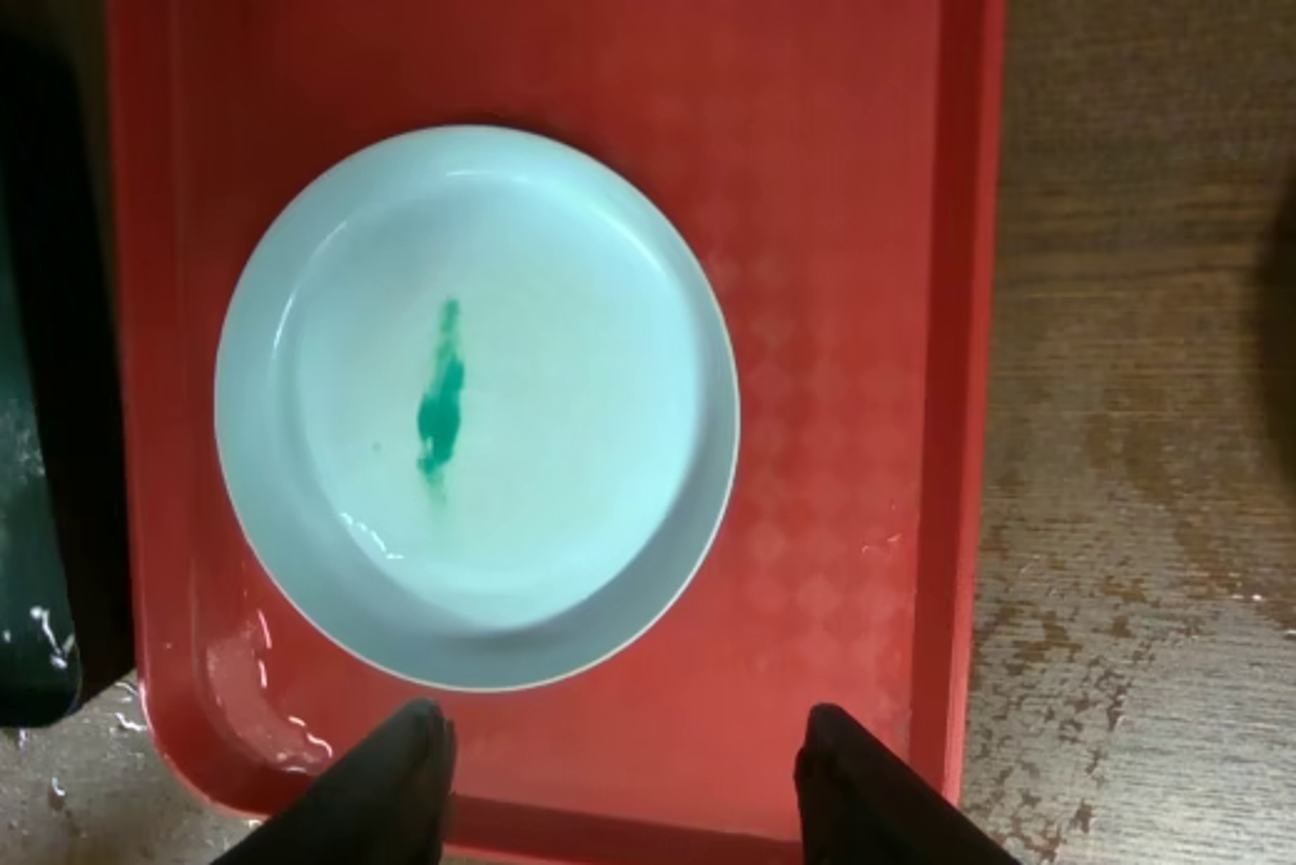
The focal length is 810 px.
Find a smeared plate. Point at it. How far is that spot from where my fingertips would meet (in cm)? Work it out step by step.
Where the fingertips would meet: at (616, 743), depth ≈ 9.5 cm
Smeared plate: at (474, 397), depth ≈ 28.7 cm
Ahead = object depth - fingertip depth = 28.7 - 9.5 = 19.2 cm
Right of the fingertips ≈ -5.1 cm
Down from the fingertips ≈ -5.2 cm
Straight-line distance = sqrt(ahead^2 + right^2 + down^2) = sqrt(19.2^2 + (-5.1)^2 + (-5.2)^2) = 20.5 cm
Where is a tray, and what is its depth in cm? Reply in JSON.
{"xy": [841, 150], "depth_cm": 25.5}
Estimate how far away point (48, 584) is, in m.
0.34
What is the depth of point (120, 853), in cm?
34.8
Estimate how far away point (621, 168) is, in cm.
27.1
